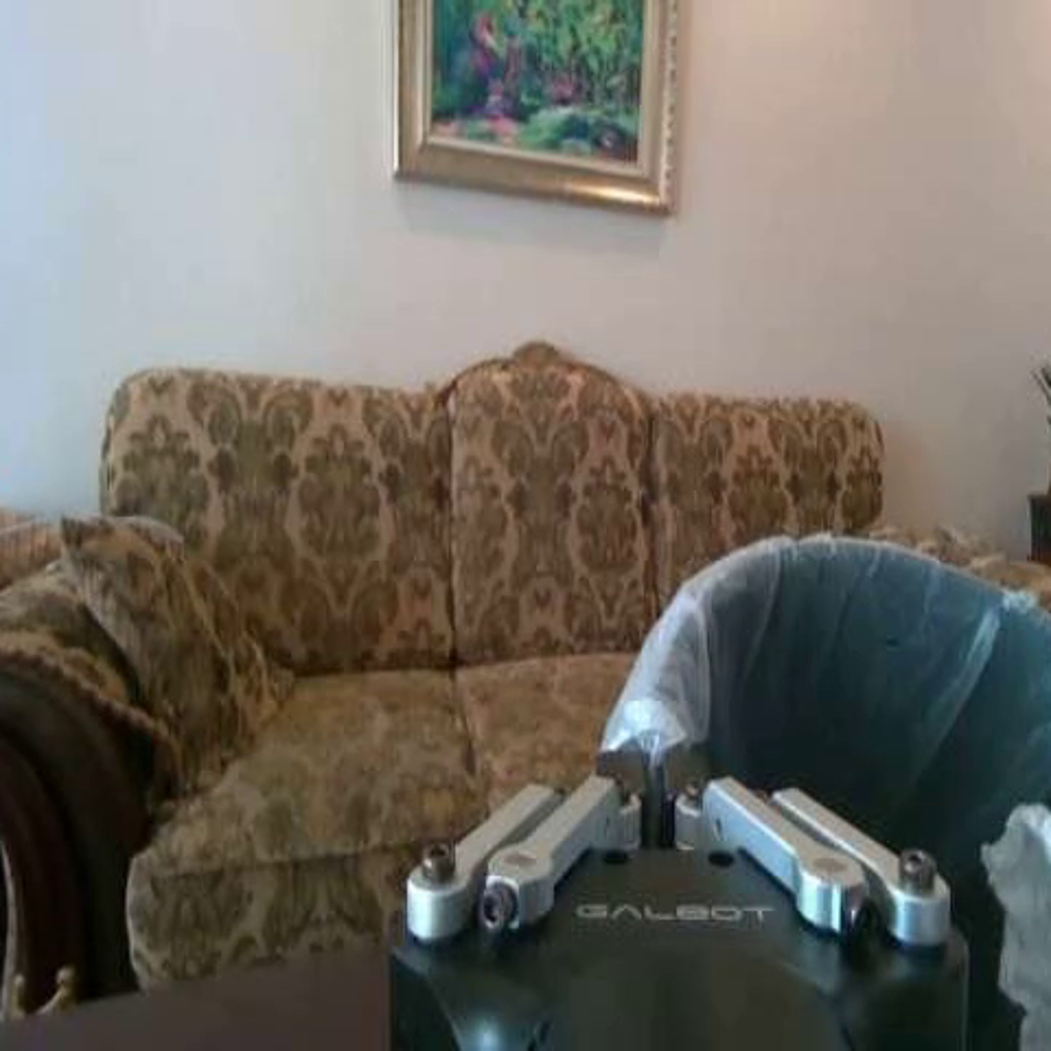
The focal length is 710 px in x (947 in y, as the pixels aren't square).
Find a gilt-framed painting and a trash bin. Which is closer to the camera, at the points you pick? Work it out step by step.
Gilt-framed painting: pixel (526, 97), depth ≈ 199.7 cm
Trash bin: pixel (857, 673), depth ≈ 30.4 cm
Depths: 30.4 < 199.7
Closer to the camera: trash bin
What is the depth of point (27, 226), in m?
1.67
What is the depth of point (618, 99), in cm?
207.7
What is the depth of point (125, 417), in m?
1.51
